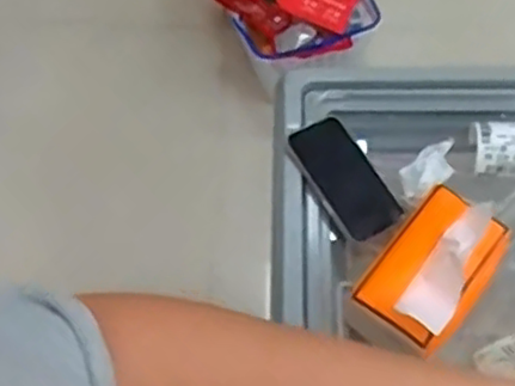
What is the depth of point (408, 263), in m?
0.710
